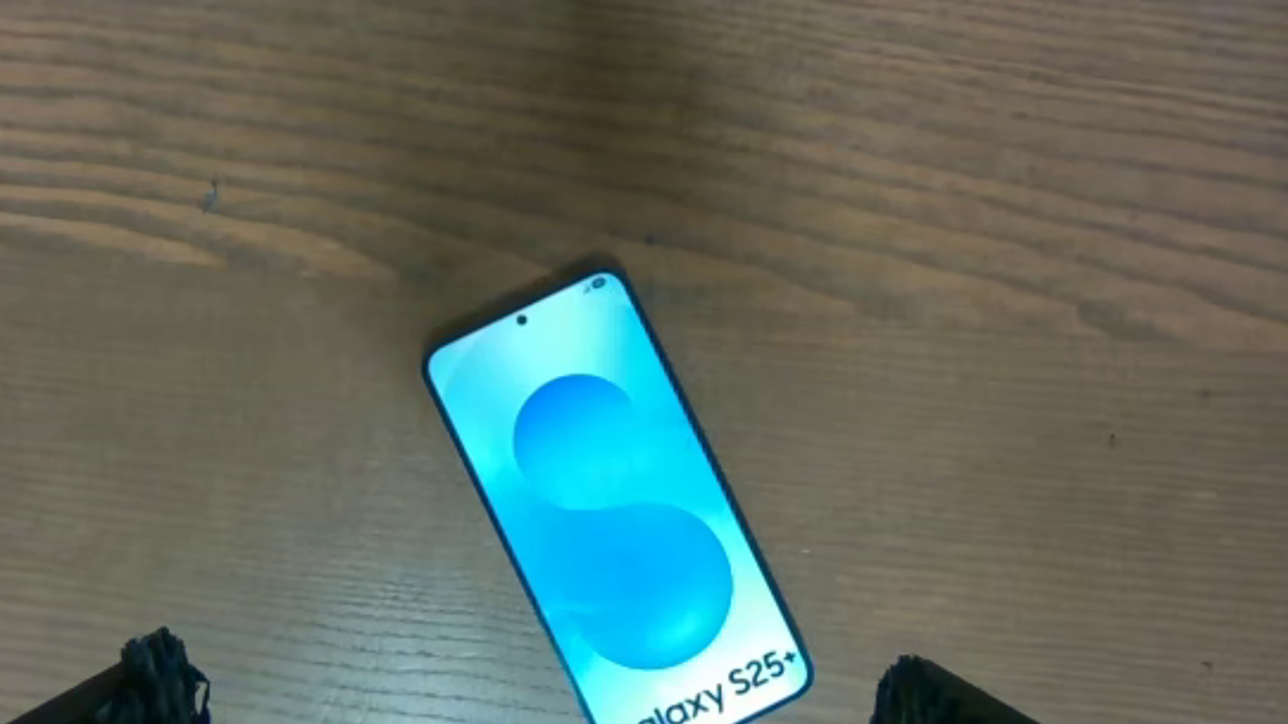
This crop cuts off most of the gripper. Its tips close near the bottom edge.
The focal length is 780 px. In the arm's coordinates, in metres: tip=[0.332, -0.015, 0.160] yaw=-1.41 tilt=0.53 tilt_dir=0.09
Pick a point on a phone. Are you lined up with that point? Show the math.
Phone: pixel (617, 529)
Spot straight below the gripper: (512, 564)
Offset right in the image ≈ 0.035 m
Offset up in the image ≈ 0.011 m
Image right, in the arm's axes = (cos(yaw), sin(yaw)) = (cos(-1.41), sin(-1.41)) = (0.160, -0.987)
Image up, in the arm's axes = (-sin(yaw), cos(yaw)) = (0.987, 0.160)
Move = offset right * image right + offset up * image up = 0.035 * (0.160, -0.987) + 0.011 * (0.987, 0.160) = (0.016, -0.033) m
Target = tip + move = (0.332, -0.015) + (0.016, -0.033) = (0.348, -0.048) m
Distance to move = sqrt(0.016^2 + (-0.033)^2) = 0.037 m
Lined up (within 0.02 m)? 0.037 >= 0.02, so no
